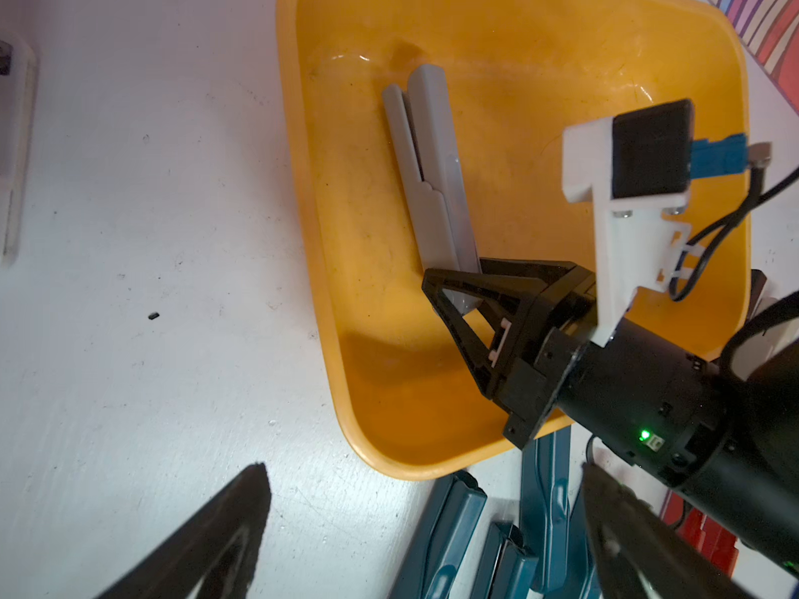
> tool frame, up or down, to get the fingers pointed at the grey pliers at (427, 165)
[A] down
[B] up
[B] up
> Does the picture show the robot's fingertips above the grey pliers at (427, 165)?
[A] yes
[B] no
[B] no
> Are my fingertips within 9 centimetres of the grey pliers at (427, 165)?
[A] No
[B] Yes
[A] No
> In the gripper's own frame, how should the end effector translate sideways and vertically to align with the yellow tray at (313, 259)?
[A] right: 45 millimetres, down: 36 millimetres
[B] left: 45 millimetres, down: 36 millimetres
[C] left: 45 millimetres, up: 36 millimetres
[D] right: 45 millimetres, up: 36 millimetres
[C] left: 45 millimetres, up: 36 millimetres
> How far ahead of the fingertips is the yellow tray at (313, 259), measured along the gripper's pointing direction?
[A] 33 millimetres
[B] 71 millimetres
[B] 71 millimetres
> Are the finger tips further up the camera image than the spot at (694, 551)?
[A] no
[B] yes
[B] yes
